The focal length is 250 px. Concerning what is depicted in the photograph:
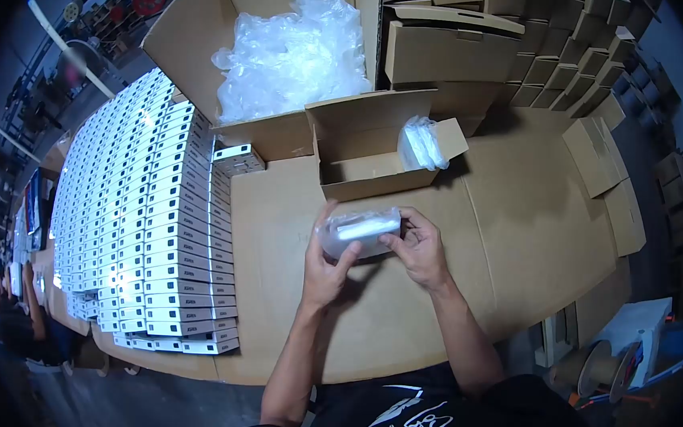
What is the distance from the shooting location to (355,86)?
1.247ft

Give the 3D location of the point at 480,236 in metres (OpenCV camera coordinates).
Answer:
(0.284, 0.050, 0.448)

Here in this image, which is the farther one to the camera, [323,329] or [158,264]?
[323,329]

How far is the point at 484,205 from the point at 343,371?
0.439m

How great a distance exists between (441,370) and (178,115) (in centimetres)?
74.2

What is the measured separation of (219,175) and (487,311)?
0.621m

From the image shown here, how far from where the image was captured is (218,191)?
463 mm

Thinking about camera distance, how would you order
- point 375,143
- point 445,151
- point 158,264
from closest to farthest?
point 158,264 → point 445,151 → point 375,143

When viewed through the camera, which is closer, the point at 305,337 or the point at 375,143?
the point at 305,337

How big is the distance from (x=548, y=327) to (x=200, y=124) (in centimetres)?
172.0

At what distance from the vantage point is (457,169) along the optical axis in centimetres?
49.0

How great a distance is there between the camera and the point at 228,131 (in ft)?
1.371

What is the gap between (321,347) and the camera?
1.355ft

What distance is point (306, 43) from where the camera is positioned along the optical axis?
0.391 meters

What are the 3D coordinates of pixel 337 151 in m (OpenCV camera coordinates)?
(-0.008, -0.124, 0.481)

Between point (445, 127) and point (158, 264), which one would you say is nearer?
point (158, 264)

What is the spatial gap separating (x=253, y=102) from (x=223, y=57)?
12.7cm

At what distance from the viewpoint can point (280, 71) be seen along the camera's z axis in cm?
35.9

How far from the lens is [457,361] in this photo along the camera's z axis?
332mm

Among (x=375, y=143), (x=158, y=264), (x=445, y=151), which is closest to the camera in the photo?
(x=158, y=264)

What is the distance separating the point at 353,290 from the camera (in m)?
0.443

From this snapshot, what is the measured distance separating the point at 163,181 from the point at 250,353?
14.66 inches

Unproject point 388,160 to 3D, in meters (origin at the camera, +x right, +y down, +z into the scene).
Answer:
(0.098, -0.110, 0.503)
